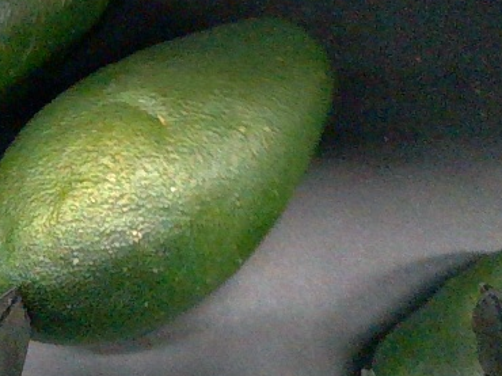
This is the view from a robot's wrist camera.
<question>How far forward of the tool tip is the small dark green oval fruit at x=145, y=182, along the tool axis?</question>
<answer>0.9 cm</answer>
<question>Estimate the sideways and vertical offset of the small dark green oval fruit at x=145, y=182 from the gripper's line of sight.
[1] 1.7 cm left, then 2.0 cm down
[2] 1.7 cm left, then 2.0 cm up</question>
<answer>[2] 1.7 cm left, then 2.0 cm up</answer>
